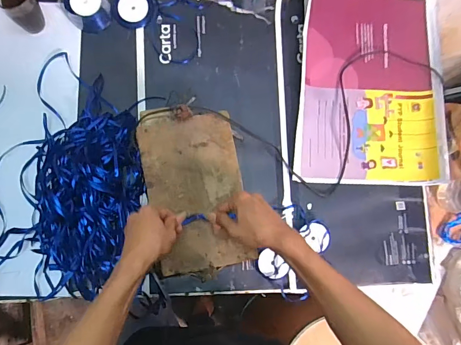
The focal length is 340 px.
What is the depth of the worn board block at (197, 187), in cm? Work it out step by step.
Edges: (179, 108), (210, 275)
Actual size: about 28.2 cm
Size in pixels = sqrt((210 - 179)^2 + (275 - 108)^2) = 170 px
Distance = focal length * actual size / size in pixels = 340 * 28.2 / 170 = 56.4 cm
